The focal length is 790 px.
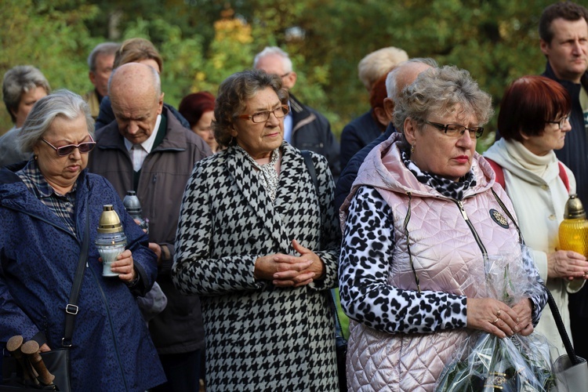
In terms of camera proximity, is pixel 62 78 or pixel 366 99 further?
pixel 366 99

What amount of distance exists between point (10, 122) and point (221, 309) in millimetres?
7923

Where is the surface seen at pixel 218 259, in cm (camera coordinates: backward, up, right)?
(-382, -31, -37)

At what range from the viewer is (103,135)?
4863 millimetres

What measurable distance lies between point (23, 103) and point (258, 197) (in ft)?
10.4

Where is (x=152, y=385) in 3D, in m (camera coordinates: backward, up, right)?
(-4.00, -0.96, -0.72)

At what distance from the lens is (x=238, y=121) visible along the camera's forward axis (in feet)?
12.9

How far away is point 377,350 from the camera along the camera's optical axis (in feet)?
10.7

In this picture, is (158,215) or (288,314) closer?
(288,314)

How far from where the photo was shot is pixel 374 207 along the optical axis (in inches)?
130

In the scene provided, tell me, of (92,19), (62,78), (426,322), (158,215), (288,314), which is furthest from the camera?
(92,19)

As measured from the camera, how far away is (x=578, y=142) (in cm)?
505

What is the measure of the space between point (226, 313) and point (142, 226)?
84 cm

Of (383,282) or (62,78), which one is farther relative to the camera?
(62,78)

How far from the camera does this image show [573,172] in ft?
16.1

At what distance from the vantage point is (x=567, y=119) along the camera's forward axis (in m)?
4.41

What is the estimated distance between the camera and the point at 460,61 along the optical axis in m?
15.5

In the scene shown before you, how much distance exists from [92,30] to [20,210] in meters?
16.8

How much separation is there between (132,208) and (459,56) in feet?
39.8

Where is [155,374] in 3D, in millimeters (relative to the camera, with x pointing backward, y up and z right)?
(-4023, -913, -709)

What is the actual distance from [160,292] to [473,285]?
1922 millimetres

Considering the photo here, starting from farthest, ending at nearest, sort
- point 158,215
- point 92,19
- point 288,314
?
point 92,19
point 158,215
point 288,314

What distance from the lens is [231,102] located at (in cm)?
395
